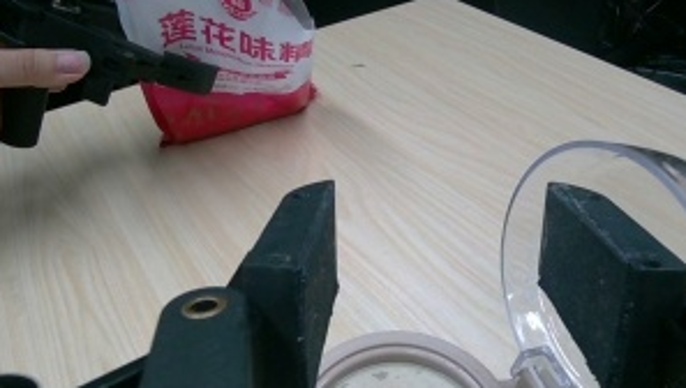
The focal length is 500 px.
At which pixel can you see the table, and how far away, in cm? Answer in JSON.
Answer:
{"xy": [428, 121], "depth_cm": 45.2}

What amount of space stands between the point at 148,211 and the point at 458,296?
234 millimetres

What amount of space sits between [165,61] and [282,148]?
4.65 inches

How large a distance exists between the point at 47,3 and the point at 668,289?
0.364m

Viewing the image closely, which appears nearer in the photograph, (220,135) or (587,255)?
(587,255)

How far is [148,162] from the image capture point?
0.431 metres

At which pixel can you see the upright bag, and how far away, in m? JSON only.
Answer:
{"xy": [220, 35], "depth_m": 0.365}

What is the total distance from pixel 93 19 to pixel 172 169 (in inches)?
4.99

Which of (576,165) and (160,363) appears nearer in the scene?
(160,363)

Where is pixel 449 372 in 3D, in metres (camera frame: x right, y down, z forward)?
(0.037, 0.062, 0.171)

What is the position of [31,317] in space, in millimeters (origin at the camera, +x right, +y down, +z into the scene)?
(-186, 74, 322)

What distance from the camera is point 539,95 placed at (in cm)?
47.3

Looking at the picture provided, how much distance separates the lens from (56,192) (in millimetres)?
411

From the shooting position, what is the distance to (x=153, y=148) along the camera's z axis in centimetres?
44.6

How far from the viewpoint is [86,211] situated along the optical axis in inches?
15.44

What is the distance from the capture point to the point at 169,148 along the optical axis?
445 mm

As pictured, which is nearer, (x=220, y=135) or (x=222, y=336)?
(x=222, y=336)

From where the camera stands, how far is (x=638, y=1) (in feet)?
5.390

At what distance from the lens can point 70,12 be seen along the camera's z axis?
32.7 cm
